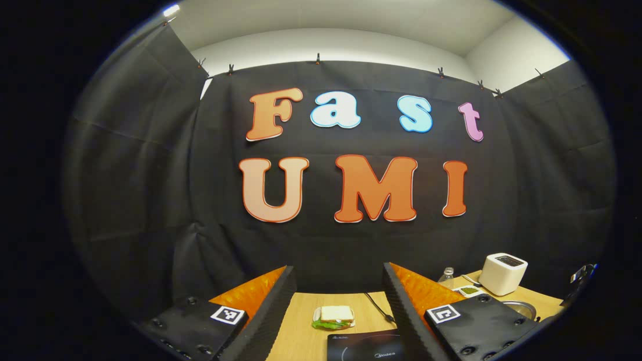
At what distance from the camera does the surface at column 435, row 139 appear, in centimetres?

Approximately 77.9 centimetres.

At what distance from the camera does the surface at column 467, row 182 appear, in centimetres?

Approximately 74.4 centimetres.

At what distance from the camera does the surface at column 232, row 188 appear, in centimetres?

Approximately 82.2 centimetres.

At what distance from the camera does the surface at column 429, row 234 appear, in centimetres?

Approximately 72.3 centimetres.

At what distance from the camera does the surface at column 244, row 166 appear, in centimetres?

Approximately 82.0 centimetres.

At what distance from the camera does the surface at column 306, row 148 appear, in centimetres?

Approximately 80.6 centimetres.

